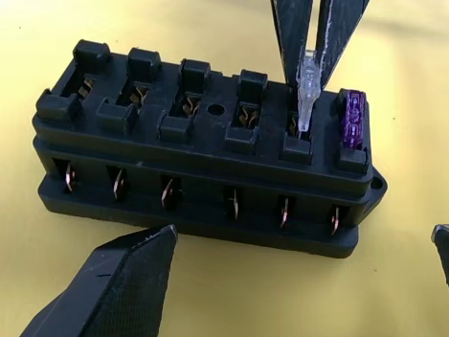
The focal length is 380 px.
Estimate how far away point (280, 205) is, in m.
0.11
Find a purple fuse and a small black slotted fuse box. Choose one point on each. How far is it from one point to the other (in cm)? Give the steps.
Purple fuse: pixel (356, 98), depth ≈ 10.5 cm
Small black slotted fuse box: pixel (147, 142), depth ≈ 9.5 cm
Difference across the image ≈ 5.7 cm
Depth difference = 10.5 - 9.5 = 1.0 cm
Distance = √(difference across the image² + depth difference²) = √(5.7² + 1.0²) = 5.8 cm
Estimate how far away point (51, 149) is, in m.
0.10
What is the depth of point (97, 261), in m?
0.07
